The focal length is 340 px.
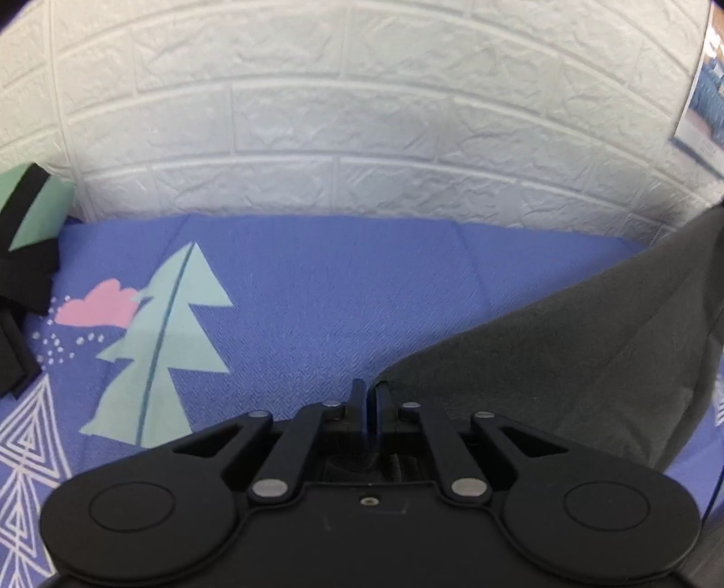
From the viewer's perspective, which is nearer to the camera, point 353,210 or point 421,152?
point 421,152

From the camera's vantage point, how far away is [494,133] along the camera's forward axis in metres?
0.274

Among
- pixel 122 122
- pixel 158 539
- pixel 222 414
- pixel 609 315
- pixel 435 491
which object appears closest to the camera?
pixel 158 539

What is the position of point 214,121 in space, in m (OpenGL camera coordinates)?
(-0.140, 0.167, -0.241)

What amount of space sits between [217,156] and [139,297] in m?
0.155

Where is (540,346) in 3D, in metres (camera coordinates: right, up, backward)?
(0.098, -0.022, -0.179)

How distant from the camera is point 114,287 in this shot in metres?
0.200

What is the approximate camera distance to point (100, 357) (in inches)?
6.38

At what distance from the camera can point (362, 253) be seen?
0.828 ft

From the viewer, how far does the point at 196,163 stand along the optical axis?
10.60 inches

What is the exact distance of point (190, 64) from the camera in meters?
0.195

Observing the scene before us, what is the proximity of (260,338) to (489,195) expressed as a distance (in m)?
0.272

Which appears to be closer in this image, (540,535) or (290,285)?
(540,535)

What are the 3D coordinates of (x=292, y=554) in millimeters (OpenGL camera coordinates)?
(-13, -39, -42)

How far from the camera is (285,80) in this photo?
0.225 m

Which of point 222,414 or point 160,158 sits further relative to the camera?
point 160,158

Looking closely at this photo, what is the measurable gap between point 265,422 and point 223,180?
0.915 feet

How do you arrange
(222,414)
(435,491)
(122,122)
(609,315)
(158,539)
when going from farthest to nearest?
(122,122)
(609,315)
(222,414)
(435,491)
(158,539)

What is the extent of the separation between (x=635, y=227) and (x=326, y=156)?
0.429 m

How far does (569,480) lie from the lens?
55 millimetres

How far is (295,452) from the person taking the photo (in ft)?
0.240

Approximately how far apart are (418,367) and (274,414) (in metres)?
0.078

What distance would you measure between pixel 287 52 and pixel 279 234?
0.512 feet
